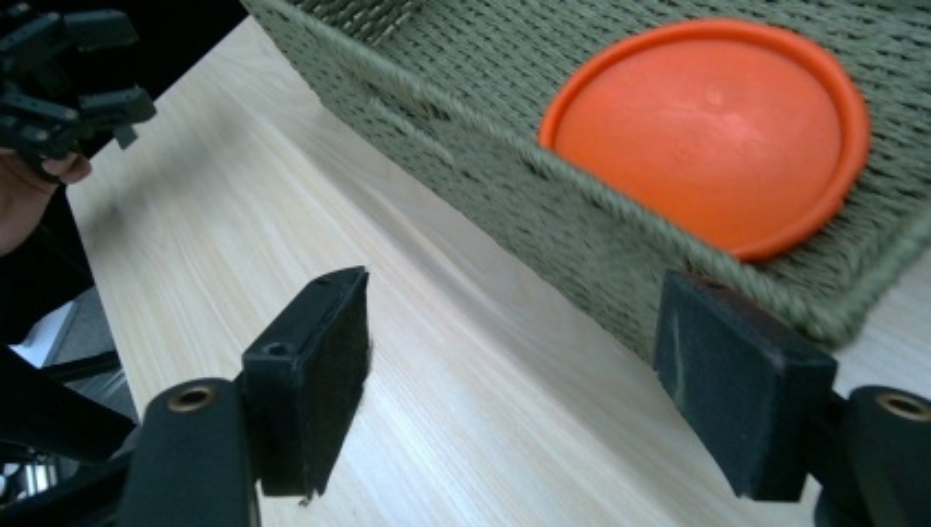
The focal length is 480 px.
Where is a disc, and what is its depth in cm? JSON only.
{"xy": [710, 132], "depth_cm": 24.1}
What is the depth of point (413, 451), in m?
0.244
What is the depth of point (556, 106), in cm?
26.8
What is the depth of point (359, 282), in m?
0.093
